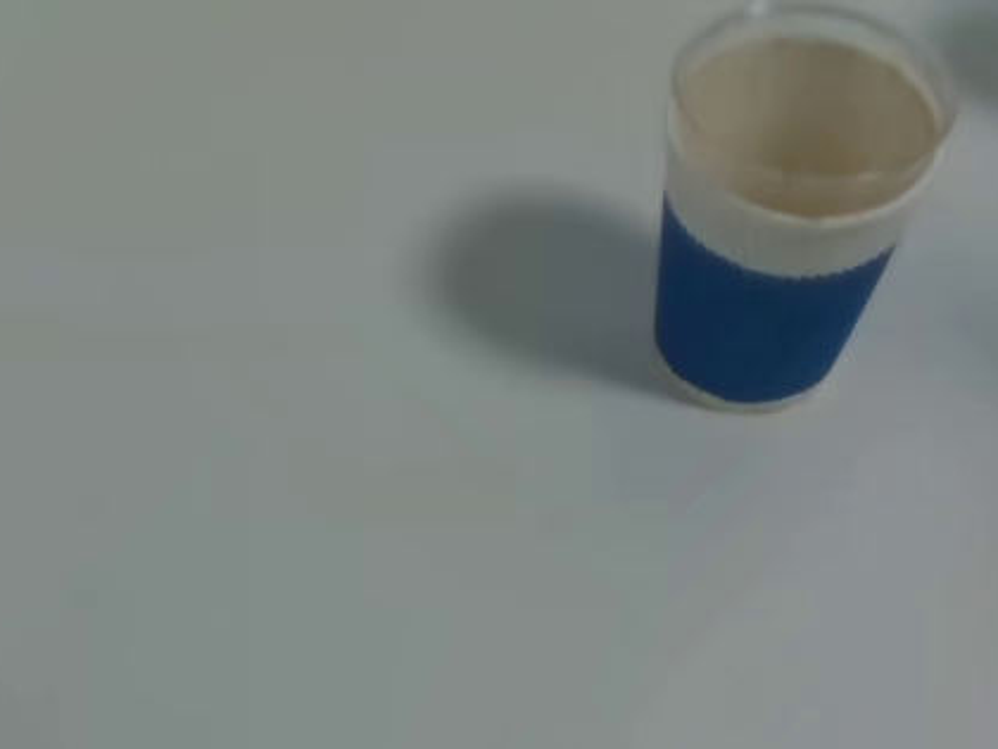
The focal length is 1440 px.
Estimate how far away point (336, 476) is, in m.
0.421
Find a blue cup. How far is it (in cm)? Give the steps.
Pixel: (785, 215)
Endpoints: (664, 197), (910, 215)
Size in pixels = √((910 − 664)² + (215 − 197)²) = 247 px
Actual size ≈ 6.2 cm
Distance = focal length × actual size / size in pixels = 1440 × 6.2 / 247 = 36.1 cm
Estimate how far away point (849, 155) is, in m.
0.385
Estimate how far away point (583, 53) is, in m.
0.527
